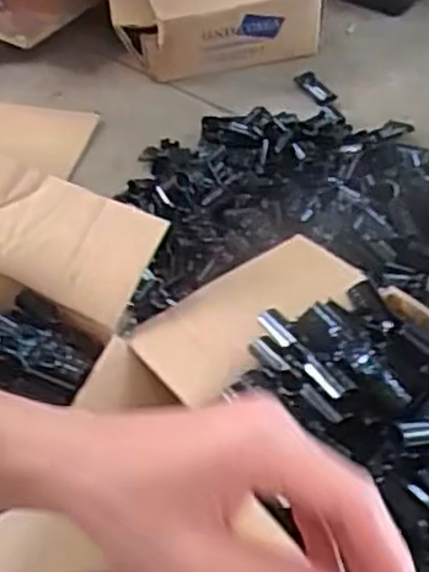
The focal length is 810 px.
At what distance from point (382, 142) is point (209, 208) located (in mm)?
334

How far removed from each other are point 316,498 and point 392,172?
3.079ft

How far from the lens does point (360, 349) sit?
0.800 metres

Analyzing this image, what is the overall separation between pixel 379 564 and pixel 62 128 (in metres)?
1.195

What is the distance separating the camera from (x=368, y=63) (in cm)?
144.5

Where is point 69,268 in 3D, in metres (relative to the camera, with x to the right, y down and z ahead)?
(-0.167, -0.020, 0.919)

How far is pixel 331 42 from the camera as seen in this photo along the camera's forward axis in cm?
155.1

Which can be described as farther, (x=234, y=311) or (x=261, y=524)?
(x=234, y=311)

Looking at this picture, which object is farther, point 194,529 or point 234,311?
point 234,311

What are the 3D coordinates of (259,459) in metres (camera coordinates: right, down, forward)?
(0.017, 0.066, 0.307)

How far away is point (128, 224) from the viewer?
2.955 feet

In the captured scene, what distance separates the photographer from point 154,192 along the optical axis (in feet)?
3.710

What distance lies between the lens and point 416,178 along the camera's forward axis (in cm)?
117.0

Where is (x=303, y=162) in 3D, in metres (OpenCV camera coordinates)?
(0.125, -0.175, 1.148)

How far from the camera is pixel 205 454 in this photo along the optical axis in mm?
313

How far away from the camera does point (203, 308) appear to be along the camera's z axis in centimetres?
90.4

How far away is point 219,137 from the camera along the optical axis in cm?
126.3

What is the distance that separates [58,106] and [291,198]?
55.2 centimetres

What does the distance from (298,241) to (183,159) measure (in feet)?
1.089

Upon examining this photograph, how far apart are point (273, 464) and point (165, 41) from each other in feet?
3.963
